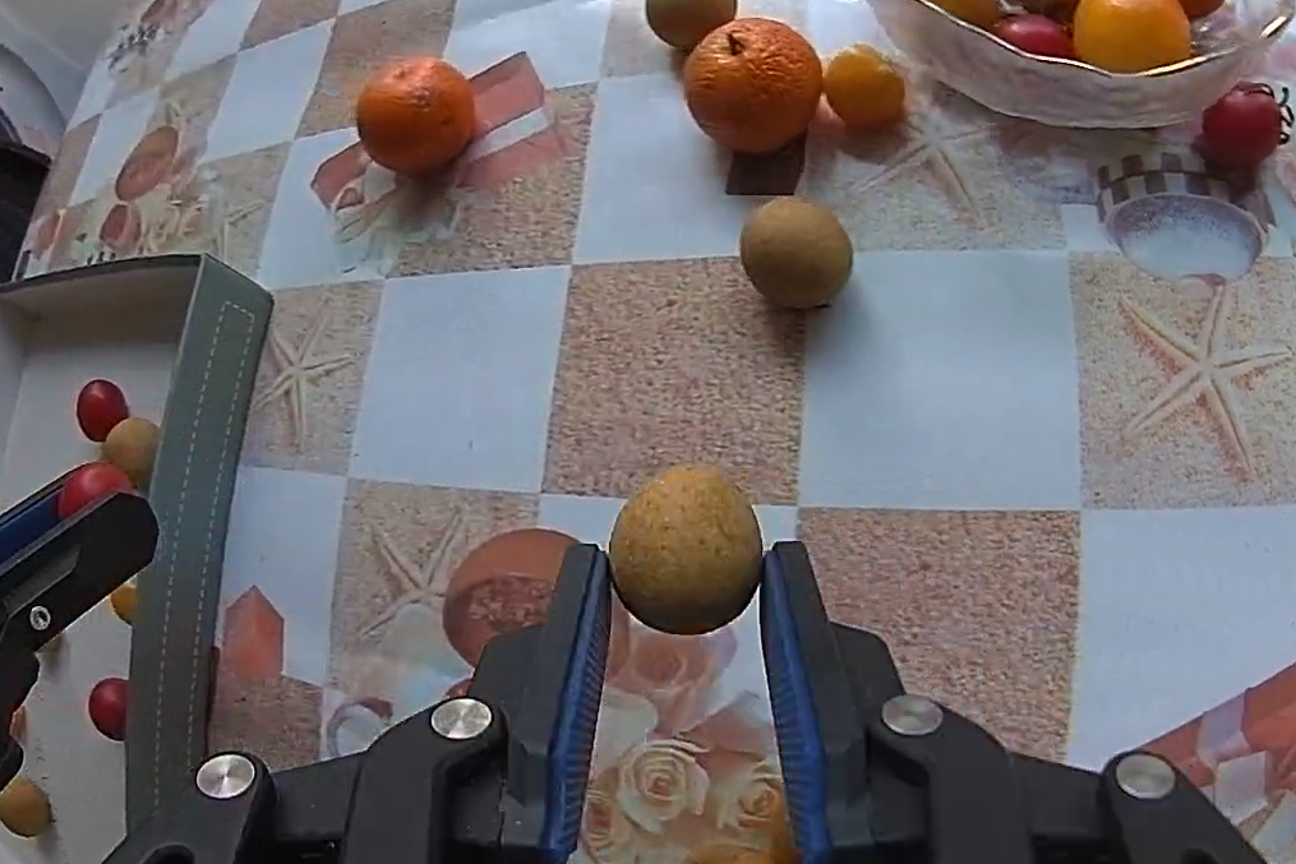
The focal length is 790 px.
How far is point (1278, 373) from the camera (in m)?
0.150
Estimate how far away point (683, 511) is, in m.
0.118
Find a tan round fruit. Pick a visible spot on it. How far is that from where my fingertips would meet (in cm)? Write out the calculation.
Where the fingertips would meet: at (686, 589), depth ≈ 12.9 cm
Tan round fruit: at (682, 546), depth ≈ 11.5 cm
Forward = object depth - fingertip depth = 11.5 - 12.9 = -1.4 cm
Right of the fingertips ≈ -0.1 cm
Down from the fingertips ≈ -1.1 cm
Distance = √(forward² + right² + down²) = √((-1.4)² + (-0.1)² + (-1.1)²) = 1.8 cm
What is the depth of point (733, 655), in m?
0.172
